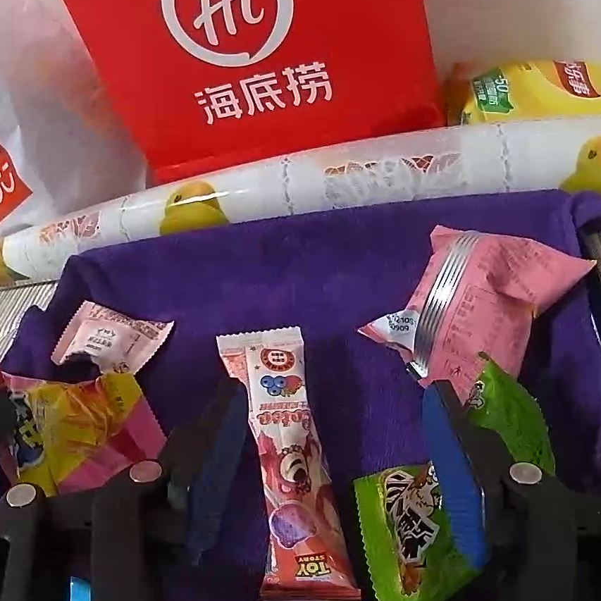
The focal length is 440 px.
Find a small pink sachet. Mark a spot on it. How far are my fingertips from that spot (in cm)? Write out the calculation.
Where the fingertips would meet: pixel (340, 397), depth ≈ 12.9 cm
Small pink sachet: pixel (481, 289), depth ≈ 15.6 cm
Ahead = object depth - fingertip depth = 15.6 - 12.9 = 2.7 cm
Right of the fingertips ≈ 5.3 cm
Down from the fingertips ≈ -3.2 cm
Distance = sqrt(ahead^2 + right^2 + down^2) = sqrt(2.7^2 + 5.3^2 + (-3.2)^2) = 6.8 cm
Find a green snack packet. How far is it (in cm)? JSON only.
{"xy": [418, 569], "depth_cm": 10.1}
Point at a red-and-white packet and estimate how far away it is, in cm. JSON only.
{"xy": [309, 569], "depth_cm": 12.6}
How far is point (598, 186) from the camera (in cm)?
20.1
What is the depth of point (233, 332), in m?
0.237
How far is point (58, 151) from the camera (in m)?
0.282
